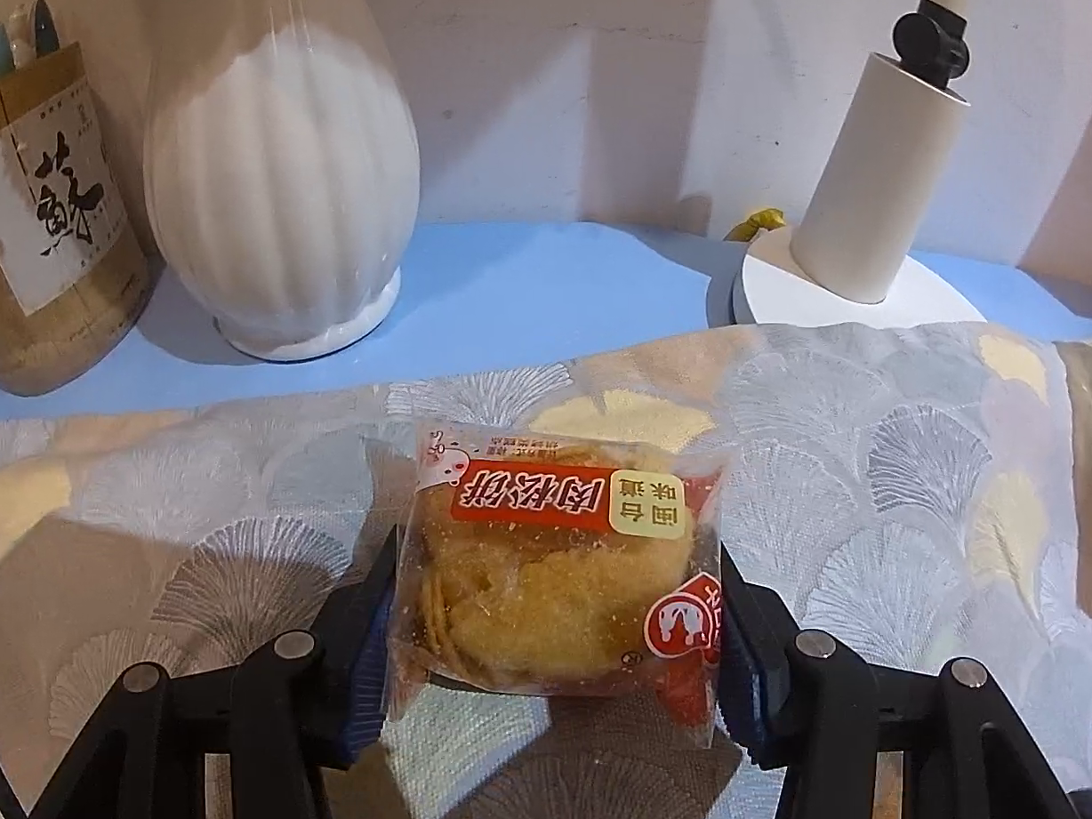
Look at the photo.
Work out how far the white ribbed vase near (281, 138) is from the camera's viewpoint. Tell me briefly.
Looks like 11.3 cm.

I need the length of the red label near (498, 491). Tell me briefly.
About 3.0 cm, I think.

